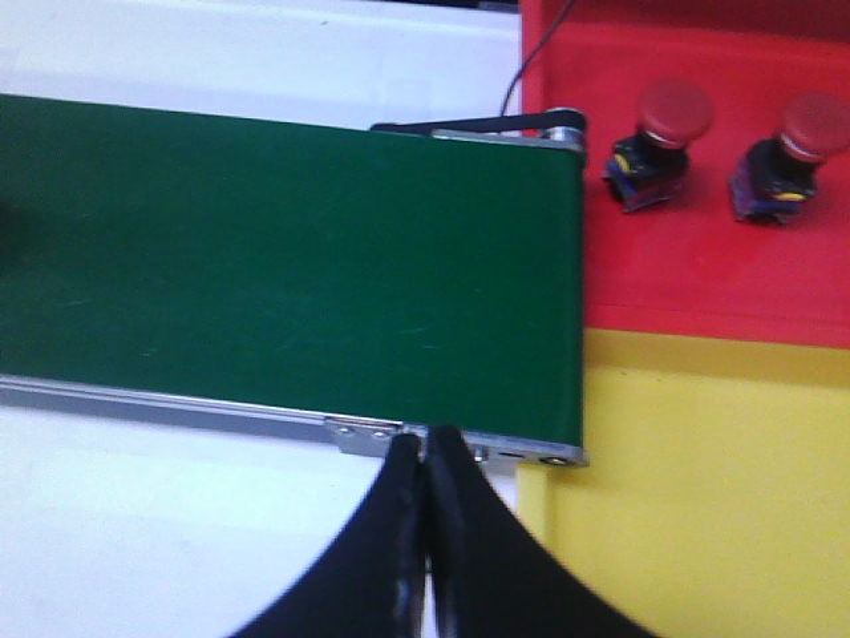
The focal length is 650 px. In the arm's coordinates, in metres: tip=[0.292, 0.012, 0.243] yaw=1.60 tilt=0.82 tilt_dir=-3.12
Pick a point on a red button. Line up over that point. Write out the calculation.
Red button: pixel (674, 109)
Spot straight below the gripper: (433, 579)
Offset right in the image ≈ 0.125 m
Offset up in the image ≈ 0.209 m
Image right, in the arm's axes = (cos(yaw), sin(yaw)) = (cos(1.60), sin(1.60)) = (-0.029, 1.000)
Image up, in the arm's axes = (-sin(yaw), cos(yaw)) = (-1.000, -0.029)
Move = offset right * image right + offset up * image up = 0.125 * (-0.029, 1.000) + 0.209 * (-1.000, -0.029) = (-0.213, 0.119) m
New position = tip + move = (0.292, 0.012) + (-0.213, 0.119) = (0.079, 0.131) m
Distance to move = sqrt((-0.213)^2 + 0.119^2) = 0.244 m
Lined up before moving (within 0.02 m)? 0.244 >= 0.02, so no
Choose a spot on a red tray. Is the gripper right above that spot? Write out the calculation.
Red tray: pixel (678, 269)
Spot straight below the gripper: (433, 579)
Offset right in the image ≈ 0.145 m
Offset up in the image ≈ 0.163 m
Image right, in the arm's axes = (cos(yaw), sin(yaw)) = (cos(1.60), sin(1.60)) = (-0.029, 1.000)
Image up, in the arm's axes = (-sin(yaw), cos(yaw)) = (-1.000, -0.029)
Move = offset right * image right + offset up * image up = 0.145 * (-0.029, 1.000) + 0.163 * (-1.000, -0.029) = (-0.167, 0.140) m
New position = tip + move = (0.292, 0.012) + (-0.167, 0.140) = (0.125, 0.152) m
Distance to move = sqrt((-0.167)^2 + 0.140^2) = 0.218 m
Lined up (within 0.02 m)? 0.218 >= 0.02, so no
